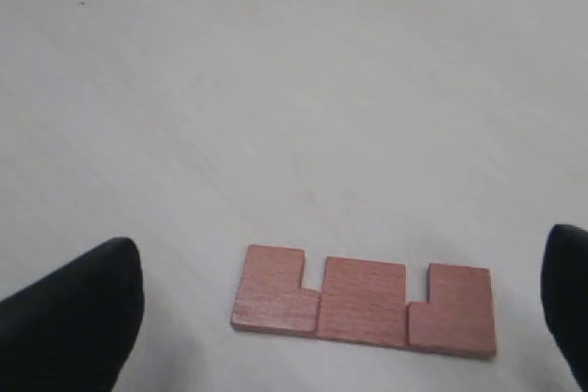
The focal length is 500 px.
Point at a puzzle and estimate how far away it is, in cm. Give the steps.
Position in the image: (360, 307)
Endpoints: (239, 285), (493, 315)
Span in pixels = √((493 - 239)² + (315 - 285)²) = 256 px
Physical span ≈ 7.5 cm
Distance from the camera = focal length · physical span / span in pixels = 500 · 7.5 / 256 = 14.6 cm
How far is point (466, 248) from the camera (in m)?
0.166
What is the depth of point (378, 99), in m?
0.210
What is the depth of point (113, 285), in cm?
10.6
